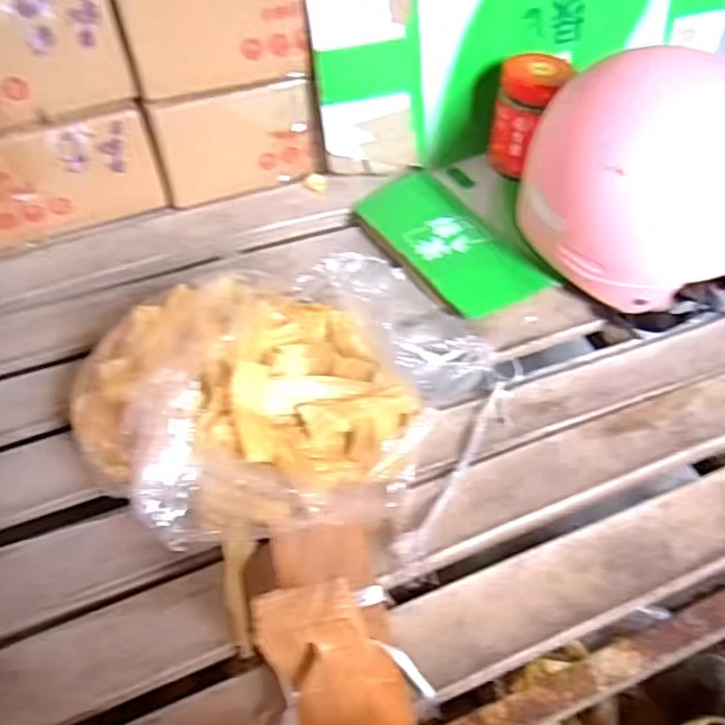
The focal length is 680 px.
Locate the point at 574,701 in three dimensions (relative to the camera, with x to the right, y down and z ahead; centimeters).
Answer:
(12.4, 19.7, 38.1)

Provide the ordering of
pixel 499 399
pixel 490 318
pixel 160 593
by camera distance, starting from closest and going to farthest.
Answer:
1. pixel 160 593
2. pixel 499 399
3. pixel 490 318

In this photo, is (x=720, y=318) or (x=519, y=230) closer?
(x=720, y=318)

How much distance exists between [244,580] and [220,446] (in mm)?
87

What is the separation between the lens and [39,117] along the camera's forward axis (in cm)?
60.4

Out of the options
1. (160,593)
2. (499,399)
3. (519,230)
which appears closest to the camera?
(160,593)

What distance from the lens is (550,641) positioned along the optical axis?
0.400m

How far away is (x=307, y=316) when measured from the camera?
1.769 feet

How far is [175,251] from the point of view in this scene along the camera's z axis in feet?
2.180

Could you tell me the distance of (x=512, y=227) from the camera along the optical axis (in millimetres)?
644

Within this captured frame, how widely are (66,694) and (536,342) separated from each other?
16.30 inches

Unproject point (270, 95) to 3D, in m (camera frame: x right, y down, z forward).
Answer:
(-0.084, -0.250, 0.652)

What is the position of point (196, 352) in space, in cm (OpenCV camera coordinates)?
(-11.4, -0.7, 48.7)

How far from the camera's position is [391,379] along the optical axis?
497 millimetres

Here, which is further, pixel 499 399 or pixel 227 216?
pixel 227 216

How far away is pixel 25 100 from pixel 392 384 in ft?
1.277

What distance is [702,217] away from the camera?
520mm

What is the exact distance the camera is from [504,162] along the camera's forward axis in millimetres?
686

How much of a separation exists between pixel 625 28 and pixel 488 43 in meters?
0.199

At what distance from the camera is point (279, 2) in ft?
1.967

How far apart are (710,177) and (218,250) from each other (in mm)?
438

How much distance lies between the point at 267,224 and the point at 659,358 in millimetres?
389

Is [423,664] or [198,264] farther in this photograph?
[198,264]
